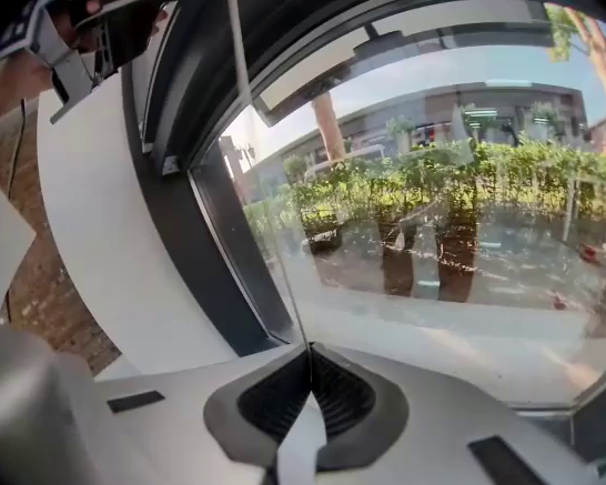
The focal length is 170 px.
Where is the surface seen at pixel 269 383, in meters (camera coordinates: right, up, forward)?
(-0.016, -0.062, 0.060)

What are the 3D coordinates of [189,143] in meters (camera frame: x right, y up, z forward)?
(-0.214, 0.190, 0.267)

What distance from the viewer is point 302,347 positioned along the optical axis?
9.3 cm

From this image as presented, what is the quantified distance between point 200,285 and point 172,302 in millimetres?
90

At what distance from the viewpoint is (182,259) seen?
1.236ft

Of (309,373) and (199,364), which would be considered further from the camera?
(199,364)

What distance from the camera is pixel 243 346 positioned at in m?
0.463

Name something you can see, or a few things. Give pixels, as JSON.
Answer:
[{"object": "cord", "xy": [291, 290]}]

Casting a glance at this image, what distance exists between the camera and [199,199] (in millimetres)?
399

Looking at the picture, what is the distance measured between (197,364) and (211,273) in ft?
0.949

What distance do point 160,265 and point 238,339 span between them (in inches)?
12.07

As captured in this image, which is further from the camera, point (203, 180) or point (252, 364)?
point (203, 180)

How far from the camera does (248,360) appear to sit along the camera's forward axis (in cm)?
7.5

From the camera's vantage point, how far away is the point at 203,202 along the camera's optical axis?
40.7cm

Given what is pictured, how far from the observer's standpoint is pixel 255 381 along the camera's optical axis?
55 millimetres

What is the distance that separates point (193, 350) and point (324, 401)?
503 millimetres

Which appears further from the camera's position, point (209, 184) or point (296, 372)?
point (209, 184)

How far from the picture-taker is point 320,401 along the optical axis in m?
0.081
